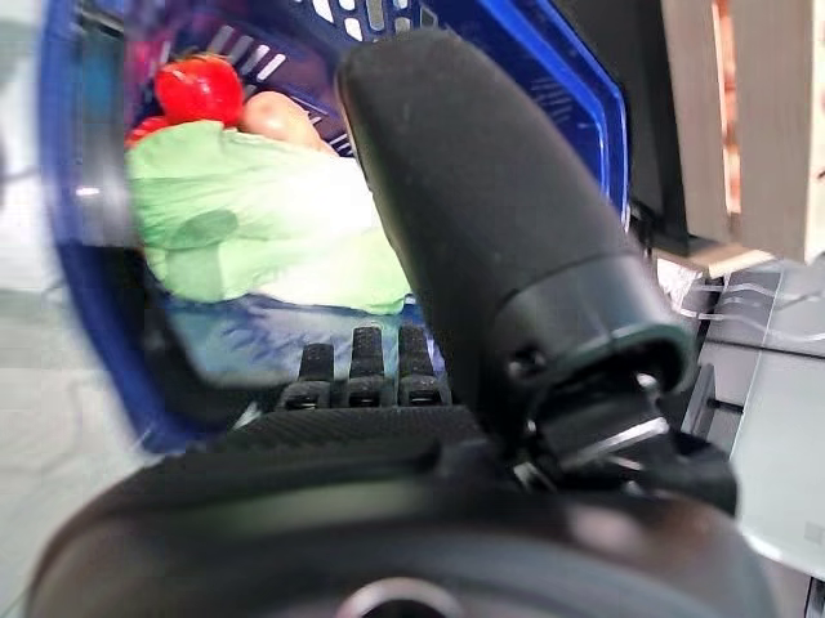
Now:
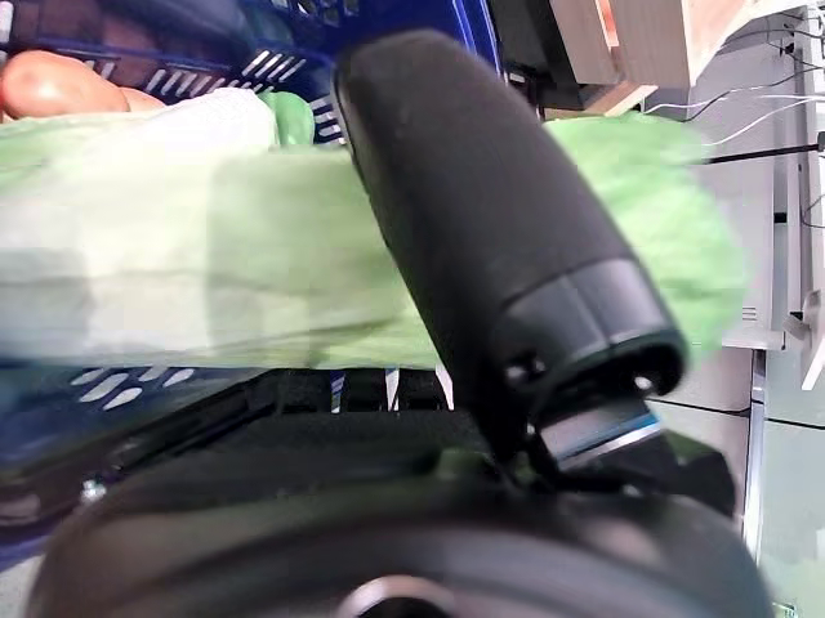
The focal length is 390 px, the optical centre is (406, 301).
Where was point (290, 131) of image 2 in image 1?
hidden
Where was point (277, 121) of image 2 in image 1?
hidden
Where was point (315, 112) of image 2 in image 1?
hidden
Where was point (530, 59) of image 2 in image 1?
[650, 203]
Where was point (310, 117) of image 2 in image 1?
hidden
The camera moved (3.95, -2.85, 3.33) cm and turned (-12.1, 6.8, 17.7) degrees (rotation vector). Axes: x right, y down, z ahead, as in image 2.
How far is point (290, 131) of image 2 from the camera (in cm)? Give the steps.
In image 1: hidden, so can't triangulate
Depth ≈ 41.1 cm
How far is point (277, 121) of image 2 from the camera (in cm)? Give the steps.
In image 1: hidden, so can't triangulate
Depth ≈ 39.6 cm
